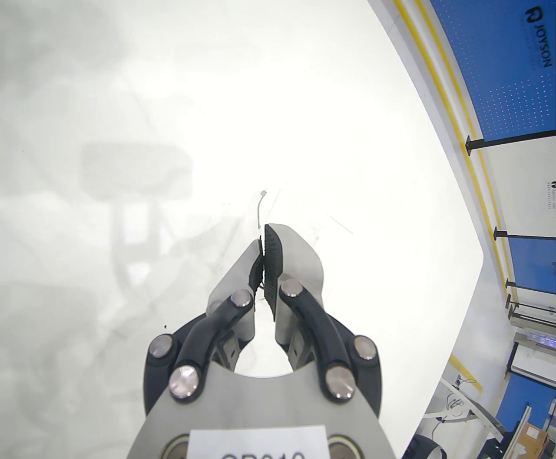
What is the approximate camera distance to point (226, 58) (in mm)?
176

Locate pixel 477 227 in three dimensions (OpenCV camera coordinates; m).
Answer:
(2.239, 0.088, 2.262)

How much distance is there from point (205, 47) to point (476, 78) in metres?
2.165

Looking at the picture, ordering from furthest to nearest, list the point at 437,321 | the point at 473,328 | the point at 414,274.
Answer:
the point at 473,328
the point at 437,321
the point at 414,274

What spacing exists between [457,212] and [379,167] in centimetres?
28.2

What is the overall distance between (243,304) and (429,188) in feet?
1.334

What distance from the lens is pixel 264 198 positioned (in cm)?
20.5

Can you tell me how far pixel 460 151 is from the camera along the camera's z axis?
191.8 centimetres

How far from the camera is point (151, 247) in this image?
6.24 inches

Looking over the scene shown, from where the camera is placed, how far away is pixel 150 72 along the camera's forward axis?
0.489 ft

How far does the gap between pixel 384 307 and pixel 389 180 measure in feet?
0.619

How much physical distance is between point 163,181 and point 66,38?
0.107 metres

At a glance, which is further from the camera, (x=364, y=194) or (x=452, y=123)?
(x=452, y=123)

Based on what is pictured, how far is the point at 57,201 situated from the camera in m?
0.128

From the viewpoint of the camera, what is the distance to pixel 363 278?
0.288 metres

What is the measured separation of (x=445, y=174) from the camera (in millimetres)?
393

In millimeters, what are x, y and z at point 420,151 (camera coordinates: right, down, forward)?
(236, -110, 340)

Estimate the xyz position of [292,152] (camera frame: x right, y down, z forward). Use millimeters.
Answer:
(18, -68, 217)

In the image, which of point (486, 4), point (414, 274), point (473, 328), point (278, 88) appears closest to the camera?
point (278, 88)

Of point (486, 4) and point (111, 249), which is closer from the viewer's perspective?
point (111, 249)

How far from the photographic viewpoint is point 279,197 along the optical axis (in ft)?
0.699

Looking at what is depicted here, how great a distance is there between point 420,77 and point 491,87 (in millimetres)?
523
